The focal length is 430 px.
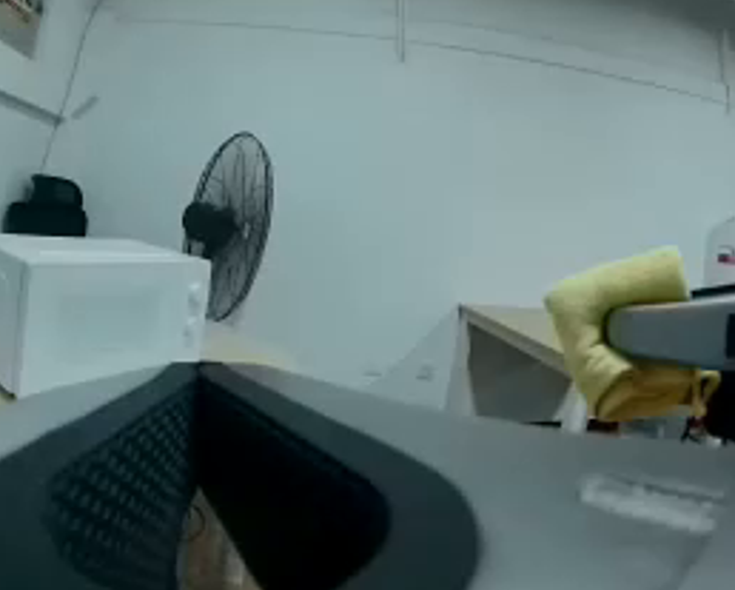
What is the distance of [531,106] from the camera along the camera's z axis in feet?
8.136

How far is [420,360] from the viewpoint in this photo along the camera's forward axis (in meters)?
2.592

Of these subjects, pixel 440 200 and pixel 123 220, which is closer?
pixel 123 220

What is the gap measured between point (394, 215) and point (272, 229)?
25.77 inches

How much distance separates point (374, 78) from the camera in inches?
86.47

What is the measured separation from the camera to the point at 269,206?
1.820 meters

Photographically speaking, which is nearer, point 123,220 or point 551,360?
point 551,360

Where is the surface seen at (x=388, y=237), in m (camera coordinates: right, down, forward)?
(0.118, -0.295, 2.387)

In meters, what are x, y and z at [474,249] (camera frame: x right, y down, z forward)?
(0.589, -0.235, 2.534)

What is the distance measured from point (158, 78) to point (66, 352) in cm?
183.8

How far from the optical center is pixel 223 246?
1728 millimetres

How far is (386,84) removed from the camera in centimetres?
222.0

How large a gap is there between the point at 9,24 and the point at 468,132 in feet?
7.803

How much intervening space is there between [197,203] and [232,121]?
0.669 meters

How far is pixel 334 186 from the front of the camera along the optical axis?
225.0cm

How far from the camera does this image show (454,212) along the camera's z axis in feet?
8.069

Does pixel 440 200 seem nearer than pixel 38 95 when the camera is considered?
No
